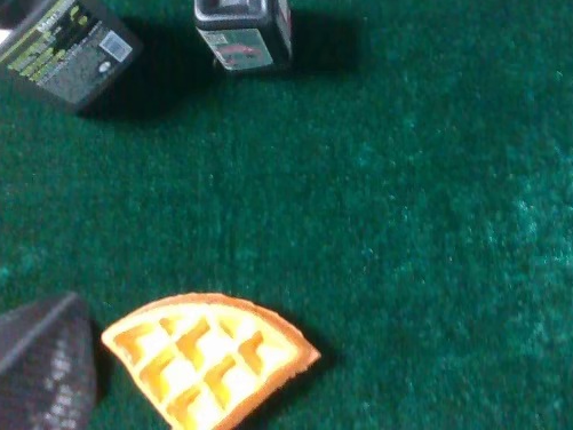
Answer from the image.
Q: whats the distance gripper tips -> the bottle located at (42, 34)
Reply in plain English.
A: The bottle located at (42, 34) is 11.3 inches away.
